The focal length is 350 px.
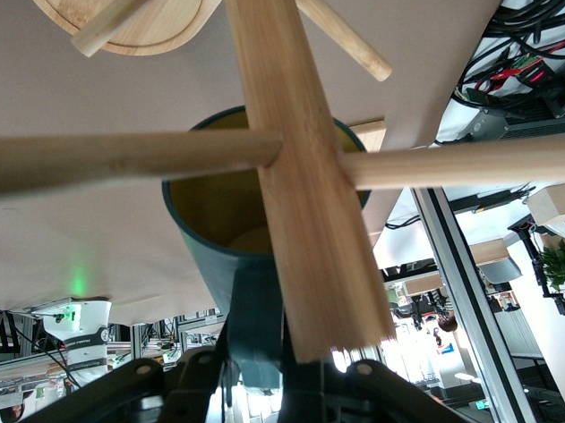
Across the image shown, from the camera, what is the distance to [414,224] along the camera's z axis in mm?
1091

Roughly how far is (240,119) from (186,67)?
0.235 metres

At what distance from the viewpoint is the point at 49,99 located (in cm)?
35.7

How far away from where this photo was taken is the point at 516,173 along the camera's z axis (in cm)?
7.5

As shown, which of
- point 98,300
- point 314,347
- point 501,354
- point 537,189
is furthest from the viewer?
point 98,300

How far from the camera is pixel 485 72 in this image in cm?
46.0

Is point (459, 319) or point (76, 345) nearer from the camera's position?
point (459, 319)

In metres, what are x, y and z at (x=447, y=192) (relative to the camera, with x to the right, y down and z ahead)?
(0.431, -0.049, 0.903)

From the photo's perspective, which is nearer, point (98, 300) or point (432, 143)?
point (432, 143)

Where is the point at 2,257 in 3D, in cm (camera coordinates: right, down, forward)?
(-55.7, 9.1, 68.6)

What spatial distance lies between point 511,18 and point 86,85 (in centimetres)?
46.2

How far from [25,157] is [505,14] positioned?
18.83 inches

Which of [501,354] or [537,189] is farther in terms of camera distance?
[537,189]

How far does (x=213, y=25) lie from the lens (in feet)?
1.045

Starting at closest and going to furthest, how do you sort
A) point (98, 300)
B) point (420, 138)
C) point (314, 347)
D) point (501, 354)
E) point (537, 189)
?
1. point (314, 347)
2. point (501, 354)
3. point (420, 138)
4. point (537, 189)
5. point (98, 300)

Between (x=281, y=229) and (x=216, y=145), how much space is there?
0.99 inches

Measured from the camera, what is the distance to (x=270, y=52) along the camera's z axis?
3.93 inches

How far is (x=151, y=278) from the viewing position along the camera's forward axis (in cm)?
104.9

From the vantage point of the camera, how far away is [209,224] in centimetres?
17.7

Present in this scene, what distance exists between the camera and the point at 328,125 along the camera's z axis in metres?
0.093

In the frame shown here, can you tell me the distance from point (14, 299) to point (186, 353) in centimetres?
111.5

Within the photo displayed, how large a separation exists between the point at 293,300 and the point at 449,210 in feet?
1.853

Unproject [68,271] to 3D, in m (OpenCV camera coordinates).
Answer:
(-0.522, 0.147, 0.841)
